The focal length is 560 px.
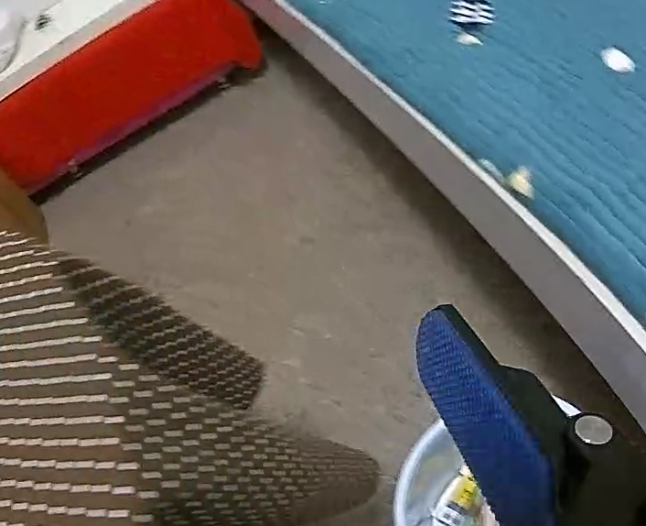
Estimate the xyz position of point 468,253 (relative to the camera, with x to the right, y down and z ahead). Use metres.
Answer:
(0.278, -0.010, 1.049)

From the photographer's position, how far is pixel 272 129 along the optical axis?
1402 mm

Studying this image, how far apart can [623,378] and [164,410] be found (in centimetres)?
49.3

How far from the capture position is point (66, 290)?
30.5 centimetres

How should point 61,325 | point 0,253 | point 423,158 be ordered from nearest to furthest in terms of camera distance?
point 61,325 < point 0,253 < point 423,158

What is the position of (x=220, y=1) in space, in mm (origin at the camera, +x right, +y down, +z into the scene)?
(-245, -663, 1313)

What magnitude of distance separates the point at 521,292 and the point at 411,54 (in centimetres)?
46.8

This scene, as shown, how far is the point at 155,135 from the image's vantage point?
152.4cm

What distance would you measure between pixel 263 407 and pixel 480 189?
56.2 cm

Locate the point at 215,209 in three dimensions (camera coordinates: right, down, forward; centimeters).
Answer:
(-25.1, -12.5, 130.4)

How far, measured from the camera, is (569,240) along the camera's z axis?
21.75 inches

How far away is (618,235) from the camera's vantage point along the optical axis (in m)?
0.52

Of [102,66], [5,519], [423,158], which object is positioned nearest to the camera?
[5,519]

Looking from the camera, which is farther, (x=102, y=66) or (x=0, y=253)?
(x=102, y=66)

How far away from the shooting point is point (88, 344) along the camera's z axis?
0.914ft

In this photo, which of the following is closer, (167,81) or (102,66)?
(102,66)

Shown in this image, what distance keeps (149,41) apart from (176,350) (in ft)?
3.57

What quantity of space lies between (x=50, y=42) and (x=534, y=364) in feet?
4.37

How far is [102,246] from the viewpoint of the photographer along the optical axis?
133.9cm

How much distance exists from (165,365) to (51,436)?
0.20 meters

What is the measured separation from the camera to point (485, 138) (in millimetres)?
639

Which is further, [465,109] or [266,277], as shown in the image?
[266,277]

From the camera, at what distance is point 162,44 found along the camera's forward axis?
4.321ft
